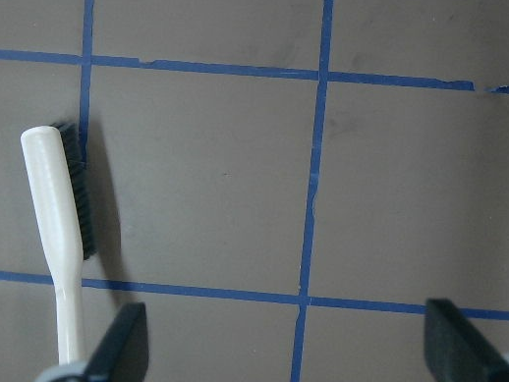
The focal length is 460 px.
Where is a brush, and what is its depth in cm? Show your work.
Position in the image: (52, 155)
Edges: (47, 126), (83, 334)
Size in pixels = √((83 − 47)² + (334 − 126)²) = 211 px
Actual size ≈ 20.4 cm
Distance = focal length × actual size ÷ size in pixels = 460 × 20.4 ÷ 211 = 44.5 cm
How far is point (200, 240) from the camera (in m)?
0.486
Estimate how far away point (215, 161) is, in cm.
47.8
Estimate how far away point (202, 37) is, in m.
0.466
